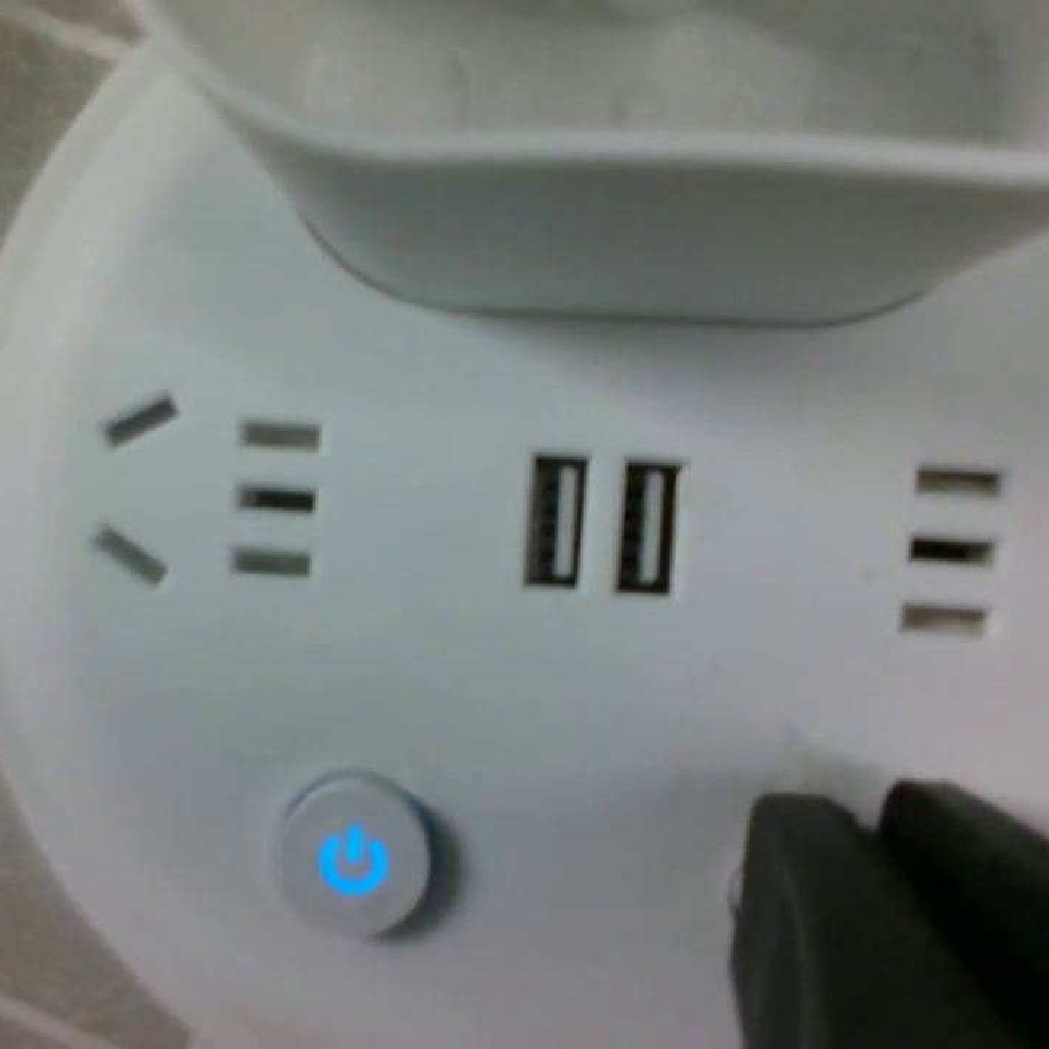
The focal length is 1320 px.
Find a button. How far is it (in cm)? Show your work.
Position in the image: (357, 842)
Edges: (354, 774), (354, 936)
Apparent size = 936 - 774 = 162 px
Actual size ≈ 1.6 cm
Depth = focal length · actual size / apparent size = 1320 · 1.6 / 162 = 13.0 cm
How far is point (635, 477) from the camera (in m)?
0.13
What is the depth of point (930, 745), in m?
0.12
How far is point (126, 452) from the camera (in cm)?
13.1
